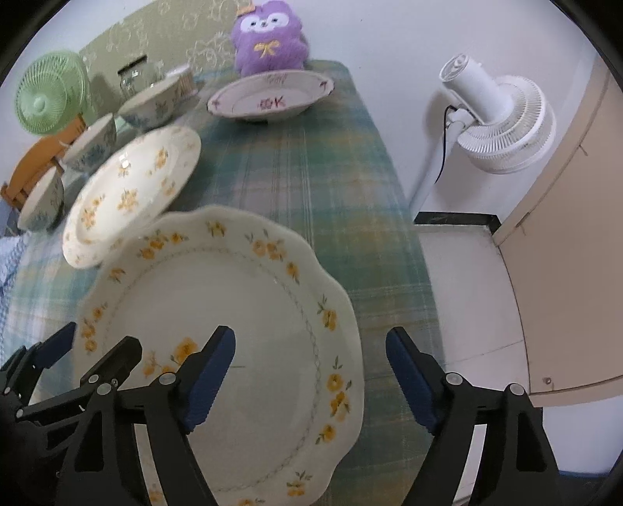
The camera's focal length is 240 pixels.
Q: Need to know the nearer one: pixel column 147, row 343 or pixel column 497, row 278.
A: pixel column 147, row 343
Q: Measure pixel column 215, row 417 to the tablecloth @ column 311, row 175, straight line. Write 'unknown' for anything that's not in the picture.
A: 8.2 inches
